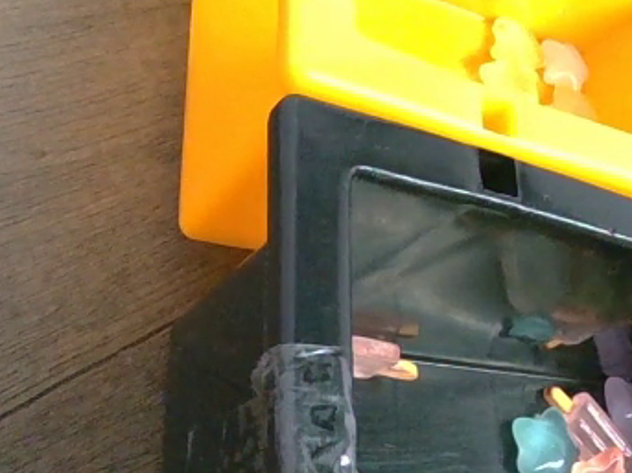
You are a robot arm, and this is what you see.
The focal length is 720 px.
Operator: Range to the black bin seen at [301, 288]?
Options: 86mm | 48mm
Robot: 86mm
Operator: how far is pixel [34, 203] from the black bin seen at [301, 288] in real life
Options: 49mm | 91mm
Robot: 91mm
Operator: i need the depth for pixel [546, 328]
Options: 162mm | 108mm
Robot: 162mm
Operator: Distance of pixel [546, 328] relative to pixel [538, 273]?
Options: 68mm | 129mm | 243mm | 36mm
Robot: 36mm
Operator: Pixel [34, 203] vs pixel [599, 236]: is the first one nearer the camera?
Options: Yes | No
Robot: No
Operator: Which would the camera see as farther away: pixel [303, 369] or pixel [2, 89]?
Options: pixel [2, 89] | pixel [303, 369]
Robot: pixel [2, 89]
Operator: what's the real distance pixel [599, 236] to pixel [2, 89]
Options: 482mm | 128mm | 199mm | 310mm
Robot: 128mm
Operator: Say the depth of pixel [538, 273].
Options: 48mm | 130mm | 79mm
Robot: 130mm
